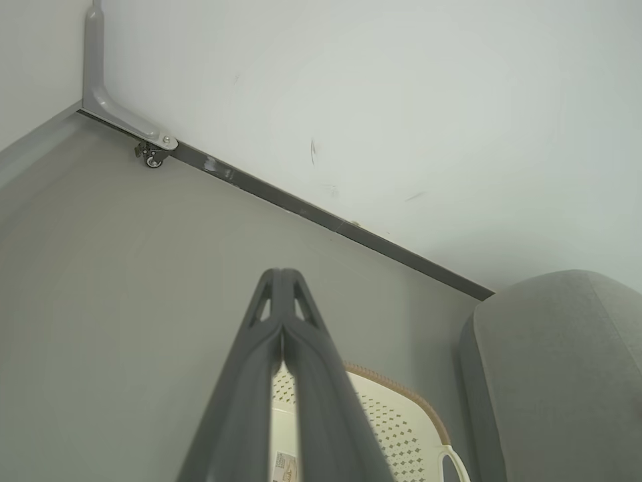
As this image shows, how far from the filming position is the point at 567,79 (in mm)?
581

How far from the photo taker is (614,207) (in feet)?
2.450

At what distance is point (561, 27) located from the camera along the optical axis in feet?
1.732

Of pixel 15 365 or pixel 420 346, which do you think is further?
pixel 420 346

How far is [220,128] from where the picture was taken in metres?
0.688

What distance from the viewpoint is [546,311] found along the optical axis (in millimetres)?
601

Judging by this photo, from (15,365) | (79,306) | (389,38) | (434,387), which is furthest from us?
(434,387)

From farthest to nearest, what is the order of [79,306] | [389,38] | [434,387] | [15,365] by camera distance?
[434,387] → [389,38] → [79,306] → [15,365]

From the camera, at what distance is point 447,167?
0.717 metres

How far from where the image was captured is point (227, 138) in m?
0.705

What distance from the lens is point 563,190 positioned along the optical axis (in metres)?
0.730

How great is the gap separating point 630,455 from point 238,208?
74.1 centimetres

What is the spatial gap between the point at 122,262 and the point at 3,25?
0.370 m

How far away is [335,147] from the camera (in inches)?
27.69

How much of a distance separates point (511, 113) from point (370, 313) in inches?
19.02

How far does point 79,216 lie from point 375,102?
0.586 m

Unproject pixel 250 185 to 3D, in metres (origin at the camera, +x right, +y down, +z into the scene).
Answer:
(-0.172, -0.132, 0.782)

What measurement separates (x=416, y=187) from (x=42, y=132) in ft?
2.484

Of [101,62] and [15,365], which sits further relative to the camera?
[101,62]

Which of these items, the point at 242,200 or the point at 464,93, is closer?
the point at 464,93

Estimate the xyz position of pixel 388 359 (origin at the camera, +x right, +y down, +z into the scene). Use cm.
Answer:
(13.8, 24.6, 69.0)

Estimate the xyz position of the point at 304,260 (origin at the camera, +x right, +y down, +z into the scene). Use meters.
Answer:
(-0.038, 0.048, 0.742)

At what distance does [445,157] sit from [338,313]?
395 millimetres
